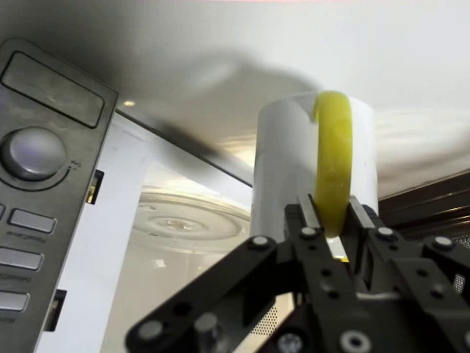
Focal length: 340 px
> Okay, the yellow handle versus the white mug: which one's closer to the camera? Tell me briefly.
the yellow handle
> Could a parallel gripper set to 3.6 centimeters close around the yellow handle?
yes
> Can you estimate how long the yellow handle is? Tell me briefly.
7.2 centimeters.
